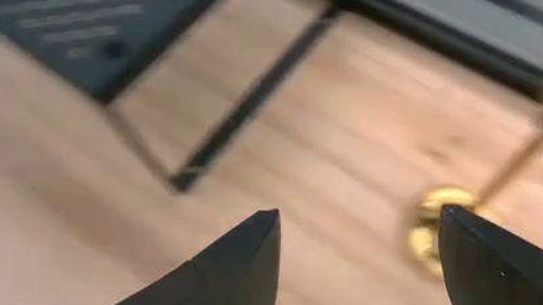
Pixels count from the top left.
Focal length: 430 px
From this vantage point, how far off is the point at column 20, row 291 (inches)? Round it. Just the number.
12
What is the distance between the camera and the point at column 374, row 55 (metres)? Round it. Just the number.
0.35
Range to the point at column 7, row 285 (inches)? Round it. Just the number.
12
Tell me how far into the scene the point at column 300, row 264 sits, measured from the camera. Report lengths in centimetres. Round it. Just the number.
29
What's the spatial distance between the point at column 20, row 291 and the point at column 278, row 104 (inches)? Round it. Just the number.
9
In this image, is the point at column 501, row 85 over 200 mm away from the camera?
Yes
